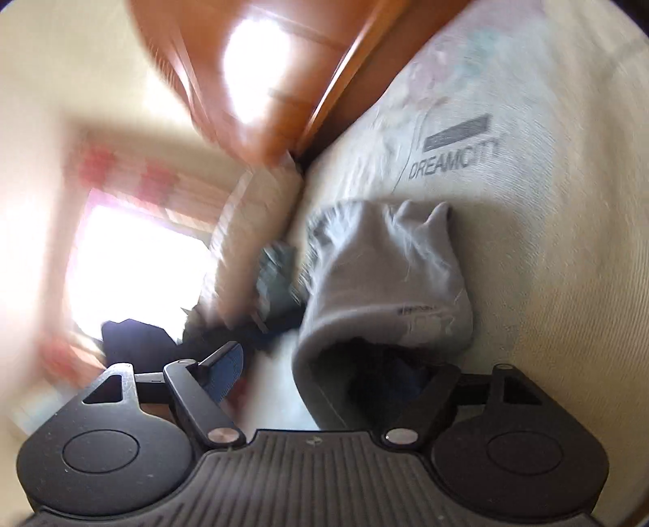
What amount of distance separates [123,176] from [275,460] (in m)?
2.929

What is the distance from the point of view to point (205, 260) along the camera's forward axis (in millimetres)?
2707

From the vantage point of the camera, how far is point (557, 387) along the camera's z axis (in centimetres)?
6.8

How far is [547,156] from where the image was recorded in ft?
0.292

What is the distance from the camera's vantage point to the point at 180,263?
267.3 centimetres

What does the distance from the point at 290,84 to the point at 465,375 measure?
0.570 m

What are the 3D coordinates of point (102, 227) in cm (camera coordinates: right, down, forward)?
(-211.0, -50.3, 241.8)

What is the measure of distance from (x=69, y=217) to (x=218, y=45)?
281.5cm

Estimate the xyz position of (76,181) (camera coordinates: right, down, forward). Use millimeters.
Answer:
(-2295, -925, 2096)

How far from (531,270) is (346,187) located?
35.2 cm

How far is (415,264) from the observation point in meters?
0.137

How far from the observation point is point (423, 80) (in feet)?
0.778

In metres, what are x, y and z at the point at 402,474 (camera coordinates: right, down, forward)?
(0.016, 0.035, 0.044)

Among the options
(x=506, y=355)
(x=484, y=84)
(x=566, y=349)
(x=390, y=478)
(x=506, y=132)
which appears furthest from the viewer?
(x=484, y=84)

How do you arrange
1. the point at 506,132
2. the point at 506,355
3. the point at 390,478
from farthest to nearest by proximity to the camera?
the point at 506,132
the point at 506,355
the point at 390,478

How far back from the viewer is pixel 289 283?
64.9 centimetres

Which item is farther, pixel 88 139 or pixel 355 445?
pixel 88 139

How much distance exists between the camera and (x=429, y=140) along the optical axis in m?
0.196

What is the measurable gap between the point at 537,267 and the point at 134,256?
3.088 m

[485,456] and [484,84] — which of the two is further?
[484,84]

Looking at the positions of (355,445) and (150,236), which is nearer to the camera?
(355,445)

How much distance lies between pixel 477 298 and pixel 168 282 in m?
2.955

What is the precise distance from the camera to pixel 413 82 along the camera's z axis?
263mm
